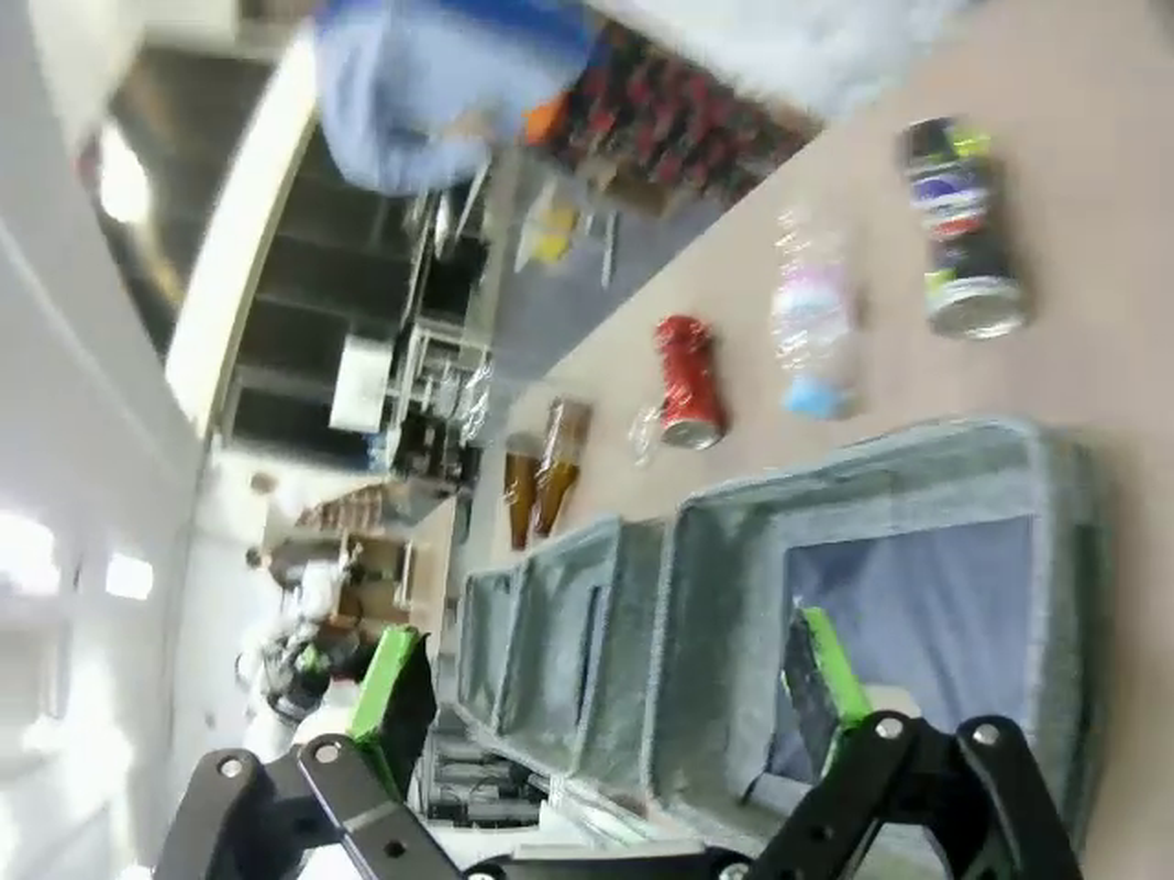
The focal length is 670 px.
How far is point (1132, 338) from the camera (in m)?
0.240
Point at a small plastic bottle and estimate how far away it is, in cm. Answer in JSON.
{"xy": [809, 330], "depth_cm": 42.7}
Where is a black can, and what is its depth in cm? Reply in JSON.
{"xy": [956, 230], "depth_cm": 31.0}
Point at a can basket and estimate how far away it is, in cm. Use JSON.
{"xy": [883, 461], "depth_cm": 30.6}
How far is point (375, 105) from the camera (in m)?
1.341
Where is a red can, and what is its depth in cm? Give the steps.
Location: (685, 380)
Endpoints: (688, 315), (694, 447)
Span in the image = sqrt((694 - 688)^2 + (447 - 315)^2) = 132 px
True span ≈ 12.4 cm
Depth = focal length * true span / span in the image = 670 * 12.4 / 132 = 62.9 cm
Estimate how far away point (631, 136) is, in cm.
144.2
